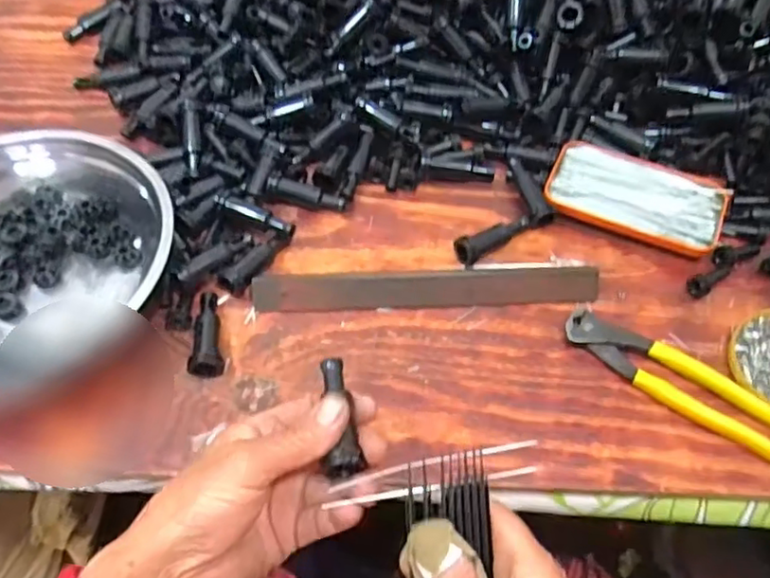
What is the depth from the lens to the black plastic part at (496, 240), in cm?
51.5
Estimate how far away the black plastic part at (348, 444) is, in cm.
34.6
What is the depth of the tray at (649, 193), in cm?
53.2
